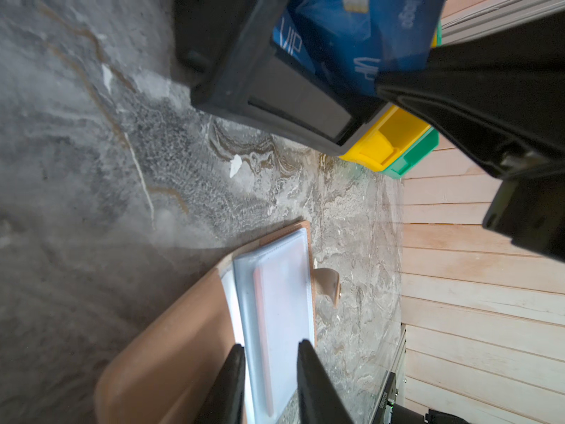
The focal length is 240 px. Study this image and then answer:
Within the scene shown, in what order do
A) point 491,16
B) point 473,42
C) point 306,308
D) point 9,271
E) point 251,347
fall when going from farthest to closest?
point 491,16 → point 306,308 → point 251,347 → point 473,42 → point 9,271

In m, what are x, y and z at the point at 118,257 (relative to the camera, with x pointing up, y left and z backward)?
(-0.015, 0.057, -0.080)

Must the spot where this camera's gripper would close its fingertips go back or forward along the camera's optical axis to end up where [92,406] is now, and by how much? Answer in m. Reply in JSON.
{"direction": "back", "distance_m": 0.020}

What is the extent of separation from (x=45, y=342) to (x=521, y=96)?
0.166 m

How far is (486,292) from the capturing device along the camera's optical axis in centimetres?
62.1

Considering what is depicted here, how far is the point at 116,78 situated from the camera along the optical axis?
3.14 inches

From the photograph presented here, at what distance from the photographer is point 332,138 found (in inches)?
5.89

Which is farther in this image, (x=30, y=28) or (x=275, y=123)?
(x=275, y=123)

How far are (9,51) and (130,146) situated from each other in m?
0.034

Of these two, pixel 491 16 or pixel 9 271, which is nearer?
pixel 9 271

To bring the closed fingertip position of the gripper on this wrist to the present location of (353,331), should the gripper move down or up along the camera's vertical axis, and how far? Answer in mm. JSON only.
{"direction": "down", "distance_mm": 87}

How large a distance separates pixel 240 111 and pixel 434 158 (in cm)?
73.8

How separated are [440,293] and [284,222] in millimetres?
697

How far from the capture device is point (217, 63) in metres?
0.068

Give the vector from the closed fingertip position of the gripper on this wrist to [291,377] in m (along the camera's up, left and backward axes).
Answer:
(-0.048, -0.012, -0.062)

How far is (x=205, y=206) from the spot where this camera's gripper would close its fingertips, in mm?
66

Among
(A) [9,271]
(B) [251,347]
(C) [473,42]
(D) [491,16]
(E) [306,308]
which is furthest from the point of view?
(D) [491,16]

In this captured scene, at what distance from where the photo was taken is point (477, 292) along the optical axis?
24.81 inches

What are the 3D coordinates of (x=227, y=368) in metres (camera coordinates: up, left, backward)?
(-0.048, 0.018, -0.076)

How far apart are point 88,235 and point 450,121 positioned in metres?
0.161

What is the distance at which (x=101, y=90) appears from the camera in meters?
0.076

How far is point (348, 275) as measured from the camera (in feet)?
0.922

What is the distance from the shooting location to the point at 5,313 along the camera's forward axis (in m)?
0.057

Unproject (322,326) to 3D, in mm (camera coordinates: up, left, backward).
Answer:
(-101, -37, -223)

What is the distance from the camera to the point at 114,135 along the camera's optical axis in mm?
79

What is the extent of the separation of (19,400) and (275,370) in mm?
110

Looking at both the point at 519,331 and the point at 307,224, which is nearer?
the point at 307,224
